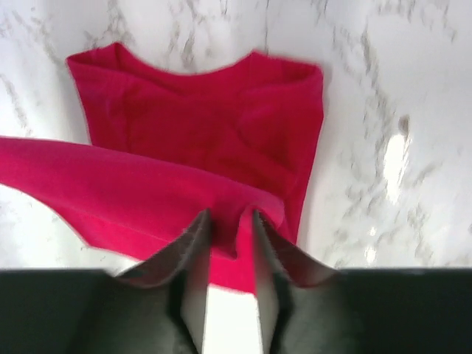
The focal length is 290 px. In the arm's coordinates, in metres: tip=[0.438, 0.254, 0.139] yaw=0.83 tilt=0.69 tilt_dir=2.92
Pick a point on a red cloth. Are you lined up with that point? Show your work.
Red cloth: at (222, 140)
Going straight down, the gripper lands at: (230, 218)
Error right in the image ≈ -0.054 m
Error up in the image ≈ 0.021 m
Image right, in the arm's axes = (cos(yaw), sin(yaw)) = (cos(0.83), sin(0.83)) = (0.675, 0.738)
Image up, in the arm's axes = (-sin(yaw), cos(yaw)) = (-0.738, 0.675)
Move = error right · image right + error up · image up = -0.054 · (0.675, 0.738) + 0.021 · (-0.738, 0.675) = (-0.052, -0.026) m
Goal = tip + move = (0.438, 0.254) + (-0.052, -0.026) = (0.386, 0.228) m
Length of the move = √((-0.052)² + (-0.026)²) = 0.058 m
Lined up (within 0.02 m)? 0.058 ≥ 0.02, so no
